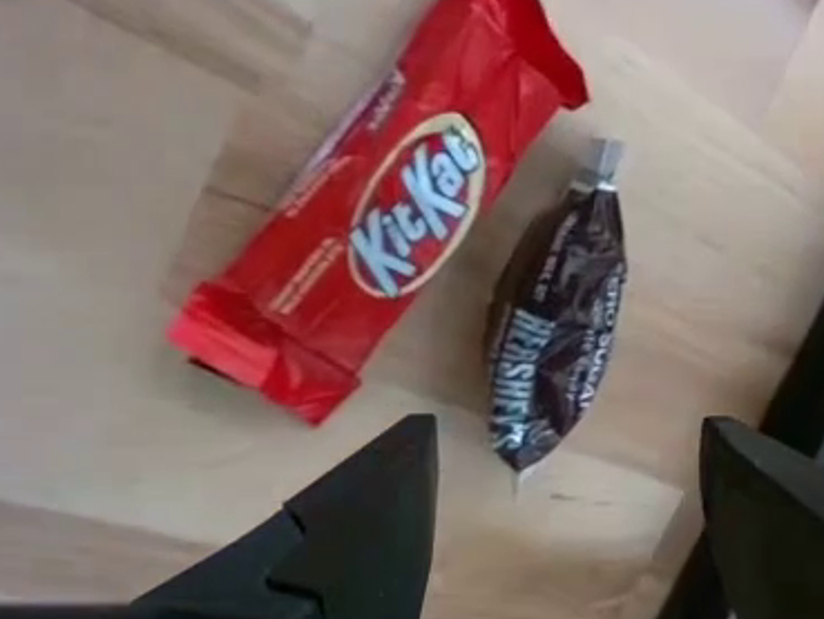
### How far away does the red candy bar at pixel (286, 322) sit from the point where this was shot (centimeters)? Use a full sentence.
In camera coordinates, the red candy bar at pixel (286, 322) has a depth of 13.8 cm.

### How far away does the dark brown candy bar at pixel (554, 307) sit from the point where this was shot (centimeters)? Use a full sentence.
In camera coordinates, the dark brown candy bar at pixel (554, 307) has a depth of 15.4 cm.

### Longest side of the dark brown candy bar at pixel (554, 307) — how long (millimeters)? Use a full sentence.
The longest side of the dark brown candy bar at pixel (554, 307) is approximately 66 mm.

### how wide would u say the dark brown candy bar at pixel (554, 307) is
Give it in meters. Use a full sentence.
To grasp the dark brown candy bar at pixel (554, 307), the gripper must open about 0.028 m.

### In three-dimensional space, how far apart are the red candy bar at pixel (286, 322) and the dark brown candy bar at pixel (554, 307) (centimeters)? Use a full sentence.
Between the red candy bar at pixel (286, 322) and the dark brown candy bar at pixel (554, 307), the distance is 5.4 cm.

